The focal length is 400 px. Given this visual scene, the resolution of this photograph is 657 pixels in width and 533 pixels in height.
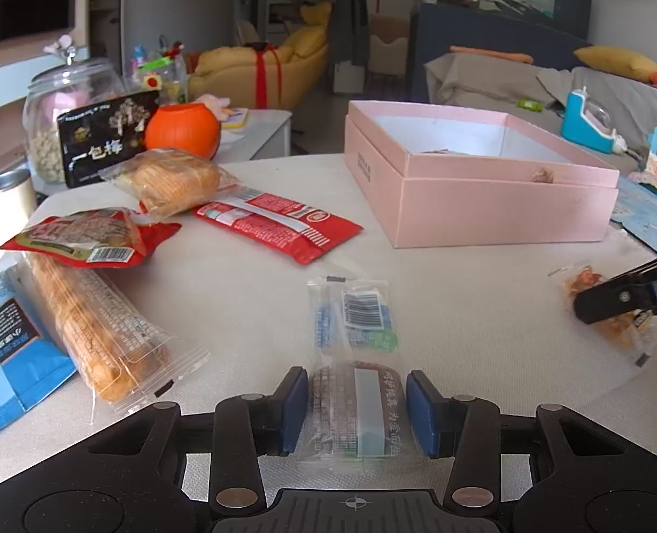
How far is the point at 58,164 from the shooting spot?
694 millimetres

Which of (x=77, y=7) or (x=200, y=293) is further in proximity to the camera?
(x=77, y=7)

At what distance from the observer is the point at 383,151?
0.289 metres

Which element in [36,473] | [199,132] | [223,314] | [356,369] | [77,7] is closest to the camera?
[36,473]

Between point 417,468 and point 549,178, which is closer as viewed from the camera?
point 417,468

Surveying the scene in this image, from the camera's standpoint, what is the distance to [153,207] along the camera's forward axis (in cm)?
28.0

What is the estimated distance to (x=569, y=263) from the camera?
263 mm

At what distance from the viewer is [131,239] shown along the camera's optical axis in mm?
215

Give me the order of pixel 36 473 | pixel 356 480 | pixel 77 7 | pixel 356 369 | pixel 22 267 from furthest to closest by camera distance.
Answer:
1. pixel 77 7
2. pixel 22 267
3. pixel 356 369
4. pixel 356 480
5. pixel 36 473

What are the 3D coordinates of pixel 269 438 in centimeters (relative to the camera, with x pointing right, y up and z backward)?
(-1.6, -4.4, -9.5)

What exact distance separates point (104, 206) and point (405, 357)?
305mm

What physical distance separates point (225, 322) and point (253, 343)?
0.023 metres

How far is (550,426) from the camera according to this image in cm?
7.6

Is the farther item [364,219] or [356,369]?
[364,219]

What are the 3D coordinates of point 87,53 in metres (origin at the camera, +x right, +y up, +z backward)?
(-1.521, 1.341, -1.910)

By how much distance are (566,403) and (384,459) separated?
3.76 inches

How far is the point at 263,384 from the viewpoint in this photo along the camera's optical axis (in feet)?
0.554

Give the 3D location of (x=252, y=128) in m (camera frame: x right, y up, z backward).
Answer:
(-0.219, 0.392, -1.077)

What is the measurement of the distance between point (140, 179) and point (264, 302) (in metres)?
0.161

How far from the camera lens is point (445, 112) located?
41.7 cm

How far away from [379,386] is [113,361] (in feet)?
0.351

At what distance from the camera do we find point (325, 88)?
425.3 cm

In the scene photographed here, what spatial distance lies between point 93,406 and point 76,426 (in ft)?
0.044
